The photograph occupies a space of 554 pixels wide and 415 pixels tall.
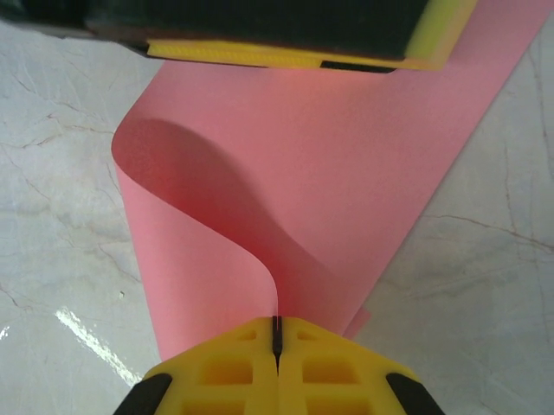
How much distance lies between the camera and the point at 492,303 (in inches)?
3.43

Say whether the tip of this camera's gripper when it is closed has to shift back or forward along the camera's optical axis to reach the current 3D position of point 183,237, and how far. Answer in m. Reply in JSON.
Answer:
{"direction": "forward", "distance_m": 0.021}

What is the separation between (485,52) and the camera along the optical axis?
0.275 feet

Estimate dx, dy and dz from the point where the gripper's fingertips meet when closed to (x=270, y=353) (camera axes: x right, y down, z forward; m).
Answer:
(-0.002, -0.005, -0.023)

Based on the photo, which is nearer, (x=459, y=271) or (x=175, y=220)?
(x=459, y=271)

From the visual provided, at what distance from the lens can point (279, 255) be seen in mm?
104

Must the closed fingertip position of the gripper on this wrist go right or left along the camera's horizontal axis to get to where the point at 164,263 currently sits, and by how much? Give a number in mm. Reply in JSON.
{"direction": "left", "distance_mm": 39}

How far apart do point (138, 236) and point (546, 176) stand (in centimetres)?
12.2

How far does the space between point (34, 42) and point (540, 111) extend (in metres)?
0.174

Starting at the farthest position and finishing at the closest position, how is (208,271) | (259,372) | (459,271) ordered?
(208,271)
(459,271)
(259,372)

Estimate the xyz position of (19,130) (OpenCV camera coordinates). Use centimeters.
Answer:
(-10.5, -3.2, 13.9)

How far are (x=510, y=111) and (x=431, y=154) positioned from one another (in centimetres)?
2.1

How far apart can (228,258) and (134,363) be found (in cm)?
5.9

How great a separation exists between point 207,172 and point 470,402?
0.100 meters

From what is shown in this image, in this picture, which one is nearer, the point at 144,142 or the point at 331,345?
the point at 331,345

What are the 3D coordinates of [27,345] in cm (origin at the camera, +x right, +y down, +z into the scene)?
(-10.6, 5.9, 14.5)

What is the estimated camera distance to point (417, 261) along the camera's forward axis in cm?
9.2

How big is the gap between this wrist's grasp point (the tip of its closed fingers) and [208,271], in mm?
33

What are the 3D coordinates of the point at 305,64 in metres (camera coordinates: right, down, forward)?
(0.008, -0.034, 0.079)

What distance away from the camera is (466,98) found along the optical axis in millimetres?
85

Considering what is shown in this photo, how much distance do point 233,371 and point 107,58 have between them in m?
0.115

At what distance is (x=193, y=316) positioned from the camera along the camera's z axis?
11.3 centimetres

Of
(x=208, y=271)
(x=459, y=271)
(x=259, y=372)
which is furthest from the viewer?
(x=208, y=271)

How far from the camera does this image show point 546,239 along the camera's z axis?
0.271ft

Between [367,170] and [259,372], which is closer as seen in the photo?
[259,372]

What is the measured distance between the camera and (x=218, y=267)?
0.363ft

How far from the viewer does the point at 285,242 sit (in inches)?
4.06
